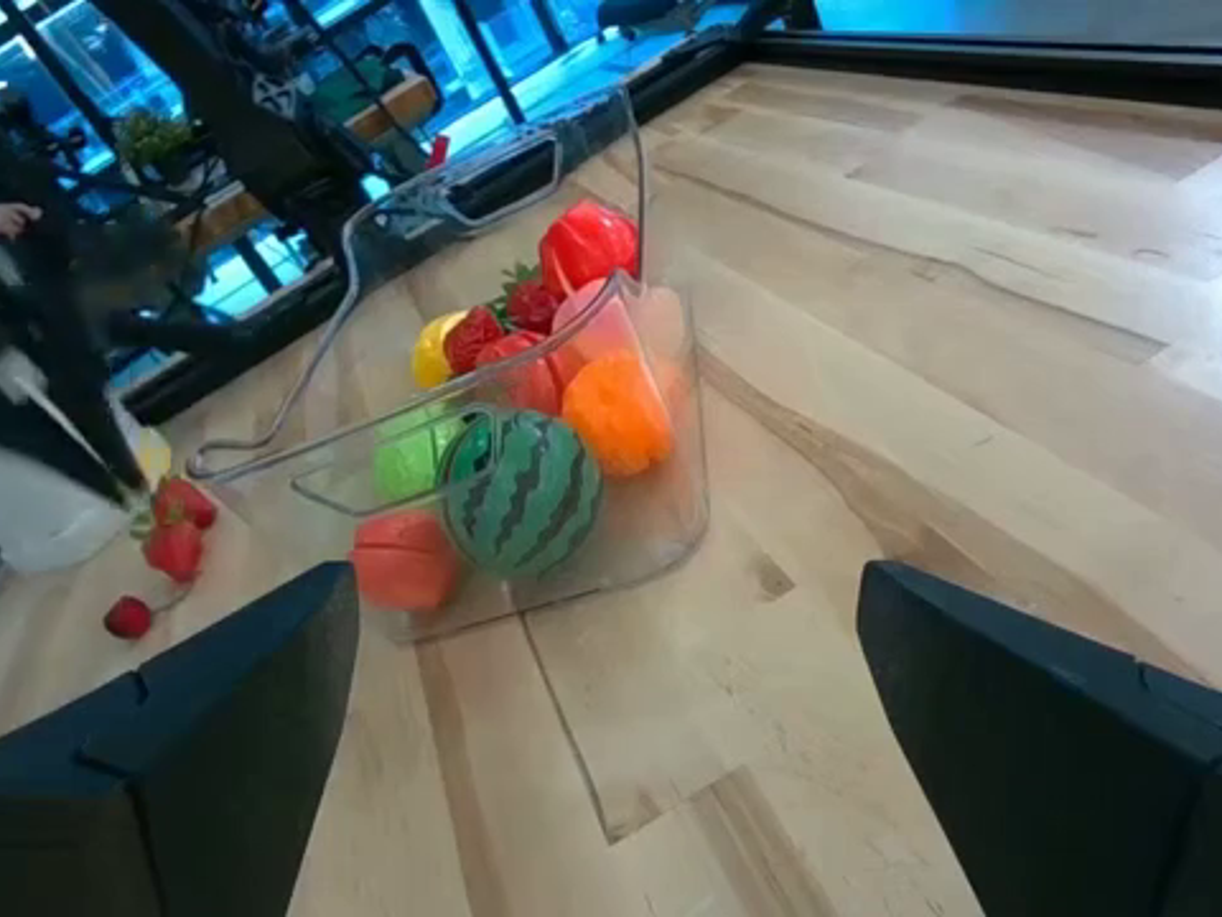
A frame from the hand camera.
Do you know how wide the striped watermelon at 520,513 is in centimeters? 5.5 centimetres
Which is closer to the camera if you compare the produce at 589,243 and the striped watermelon at 520,513? The striped watermelon
